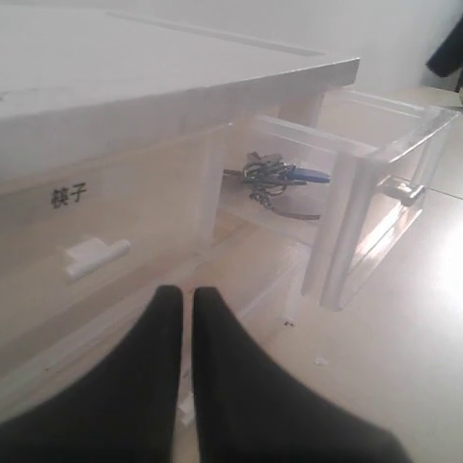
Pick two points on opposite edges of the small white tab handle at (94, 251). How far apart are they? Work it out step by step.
True size ≈ 1.4 cm
Opposite edges: (88, 239), (101, 265)
Apparent size = √((101 - 88)² + (265 - 239)²) = 29 px
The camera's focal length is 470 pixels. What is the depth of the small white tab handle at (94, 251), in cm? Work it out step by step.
Distance = focal length · true size / apparent size = 470 · 1.4 / 29 = 22.7 cm
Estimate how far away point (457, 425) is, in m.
0.348
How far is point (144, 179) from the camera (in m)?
0.237
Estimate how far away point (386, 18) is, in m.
1.260
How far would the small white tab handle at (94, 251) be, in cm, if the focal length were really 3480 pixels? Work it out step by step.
Distance = focal length · true size / apparent size = 3480 · 1.4 / 29 = 168.0 cm
